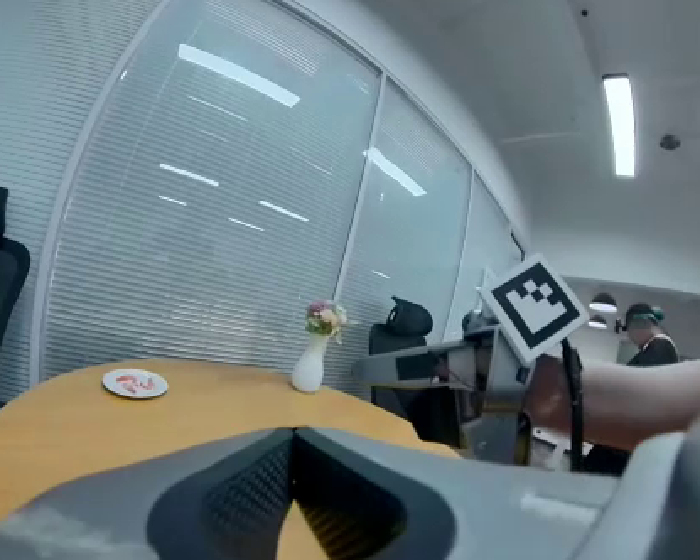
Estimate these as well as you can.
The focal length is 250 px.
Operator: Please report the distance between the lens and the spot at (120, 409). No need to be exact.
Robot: Approximately 0.3 m.
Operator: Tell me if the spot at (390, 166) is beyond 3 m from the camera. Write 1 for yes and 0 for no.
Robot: 0
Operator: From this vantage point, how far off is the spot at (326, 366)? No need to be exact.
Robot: That's 1.1 m.
